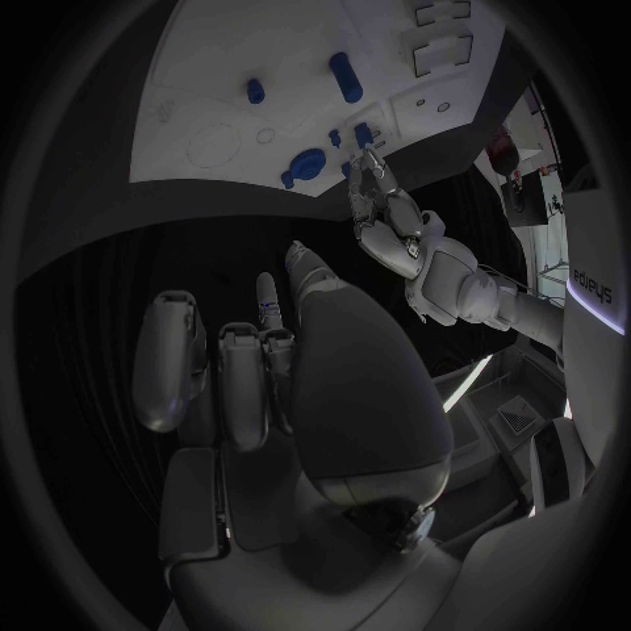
> For this image, determine the depth of point (234,210).
321mm
> In this picture, how far from the camera is point (275,174)?
253mm
> Please report the distance between the lens and point (266,142).
175mm
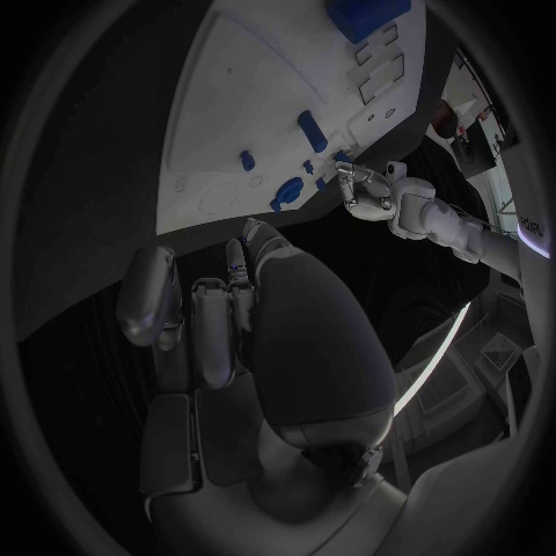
> For this image, determine the depth of point (191,219).
208mm
> In this picture, how far from the camera is point (269,213)?
382mm
> Please report the distance between the lens and point (277,134).
139mm
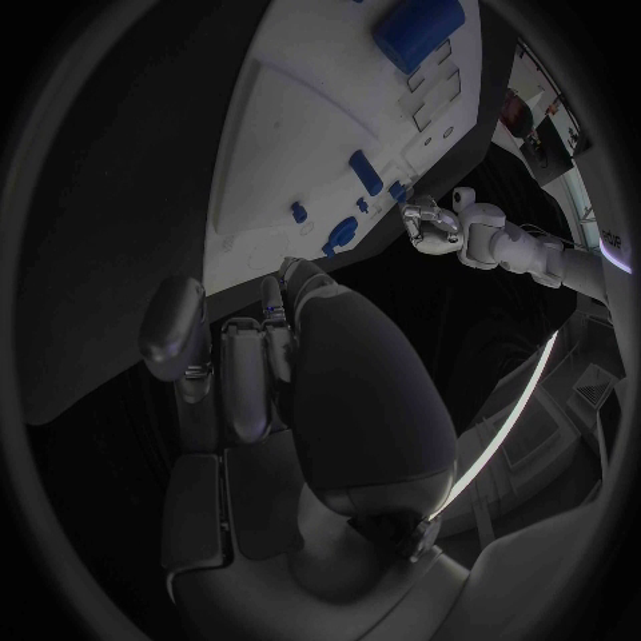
> For this image, determine the depth of point (333,126).
104mm
> In this picture, how far from the camera is point (212,246)?
152mm
> Please report the distance between the lens and point (309,203).
171mm
